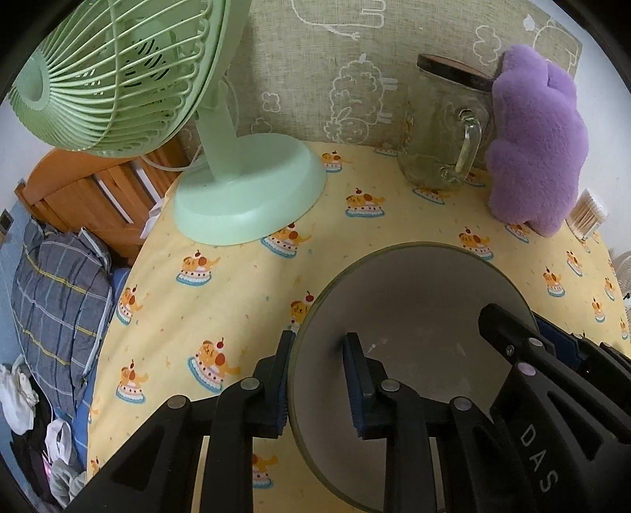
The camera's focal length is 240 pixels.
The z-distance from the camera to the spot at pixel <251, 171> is 22 centimetres.
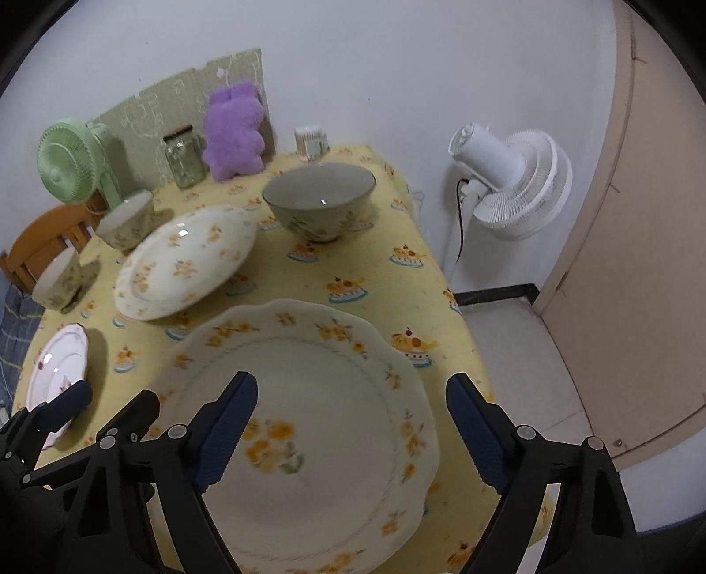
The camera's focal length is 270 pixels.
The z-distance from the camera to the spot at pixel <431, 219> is 76 centimetres.
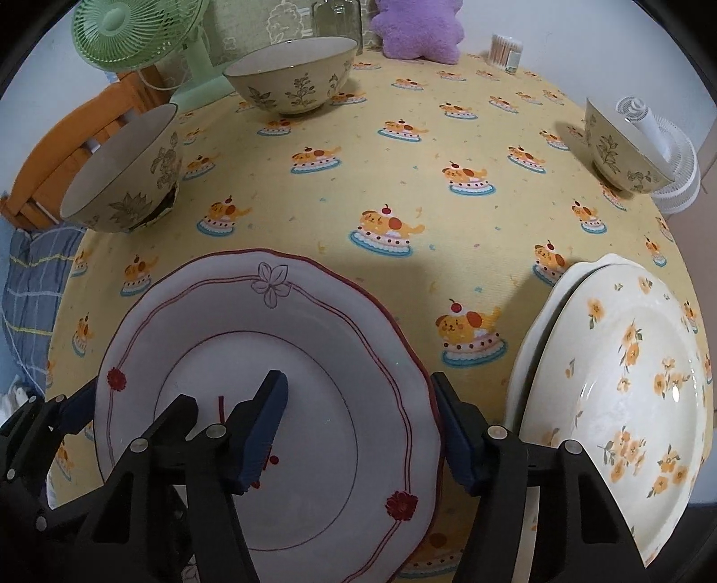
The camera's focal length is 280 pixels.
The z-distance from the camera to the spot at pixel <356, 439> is 11 centimetres.
